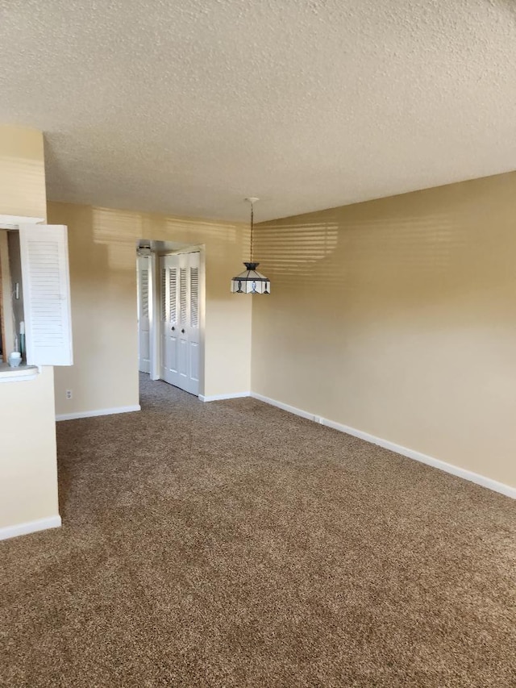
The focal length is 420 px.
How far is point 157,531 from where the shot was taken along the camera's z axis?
2809 millimetres

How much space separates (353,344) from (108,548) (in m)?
3.14

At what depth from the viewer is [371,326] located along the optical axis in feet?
14.6

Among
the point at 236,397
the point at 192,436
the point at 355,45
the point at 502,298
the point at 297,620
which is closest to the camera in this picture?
the point at 355,45

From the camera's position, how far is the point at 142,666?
5.90 ft

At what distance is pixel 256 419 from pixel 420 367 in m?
2.19

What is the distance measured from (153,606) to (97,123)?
8.75 feet

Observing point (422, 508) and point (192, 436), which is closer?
point (422, 508)

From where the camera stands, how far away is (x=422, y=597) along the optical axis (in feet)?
7.38

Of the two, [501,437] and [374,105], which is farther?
[501,437]

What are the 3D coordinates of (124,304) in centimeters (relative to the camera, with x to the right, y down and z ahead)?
(-172, -51, 541)

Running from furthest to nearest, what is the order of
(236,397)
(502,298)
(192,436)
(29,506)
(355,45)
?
(236,397) → (192,436) → (502,298) → (29,506) → (355,45)

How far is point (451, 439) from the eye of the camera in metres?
3.79

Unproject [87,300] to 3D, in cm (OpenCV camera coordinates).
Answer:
(-210, -53, 514)

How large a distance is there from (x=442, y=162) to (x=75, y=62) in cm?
249

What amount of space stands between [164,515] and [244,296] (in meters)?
3.82

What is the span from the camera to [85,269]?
16.8 ft

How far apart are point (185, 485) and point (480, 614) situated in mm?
2225

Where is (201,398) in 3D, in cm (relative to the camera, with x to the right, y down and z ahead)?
(-82, 79, 616)

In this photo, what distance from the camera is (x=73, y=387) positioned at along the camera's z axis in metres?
5.14

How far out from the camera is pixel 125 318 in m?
5.43

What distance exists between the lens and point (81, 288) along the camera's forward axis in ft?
16.7

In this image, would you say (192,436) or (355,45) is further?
(192,436)
